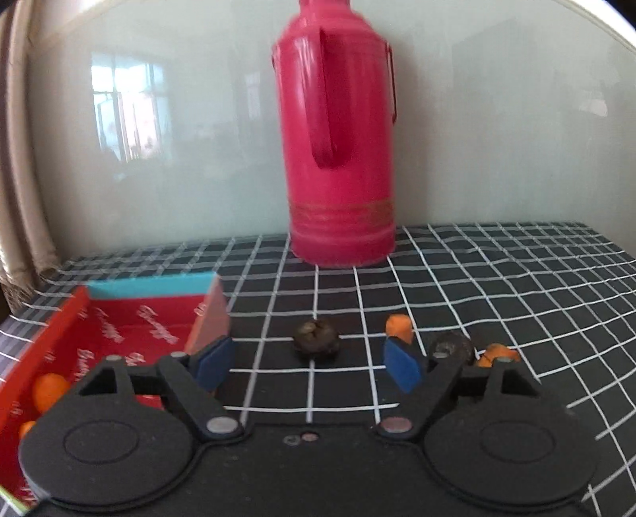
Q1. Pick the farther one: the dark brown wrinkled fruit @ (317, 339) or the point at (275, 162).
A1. The point at (275, 162).

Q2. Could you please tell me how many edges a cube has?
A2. Twelve edges

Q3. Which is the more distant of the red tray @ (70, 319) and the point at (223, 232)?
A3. The point at (223, 232).

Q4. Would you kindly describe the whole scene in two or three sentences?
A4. A tall pink thermos stands at the back of a black surface with a white grid pattern, in front of a pale, glossy wall that reflects a window. A red box with orange items inside sits on the left, and more small orange and dark brown items lie near the middle. A black gripper with blue pads fills the foreground, and a beige curtain hangs at the far left.

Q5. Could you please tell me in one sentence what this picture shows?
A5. A black gripper reaches over a dark checked surface holding a pink thermos, a red box and some small orange and dark brown round items.

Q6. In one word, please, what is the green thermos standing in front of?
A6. Wall (the thermos is pink, not green)

